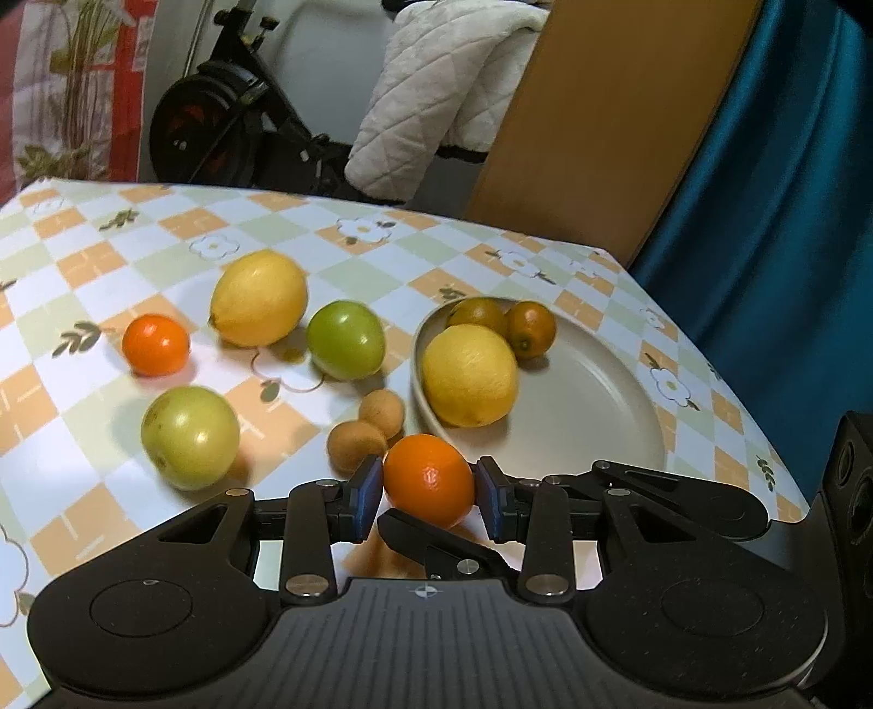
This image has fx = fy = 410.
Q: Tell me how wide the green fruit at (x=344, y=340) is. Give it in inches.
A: The green fruit at (x=344, y=340): about 1.8 in.
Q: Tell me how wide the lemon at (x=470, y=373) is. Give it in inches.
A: The lemon at (x=470, y=373): about 2.2 in.
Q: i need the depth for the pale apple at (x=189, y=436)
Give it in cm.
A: Depth: 14.6 cm.
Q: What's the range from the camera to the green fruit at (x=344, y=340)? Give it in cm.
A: It's about 22.3 cm away.
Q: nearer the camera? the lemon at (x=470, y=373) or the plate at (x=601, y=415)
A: The lemon, by the look of it.
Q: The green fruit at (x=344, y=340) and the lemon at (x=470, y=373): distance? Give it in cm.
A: Roughly 7.1 cm.
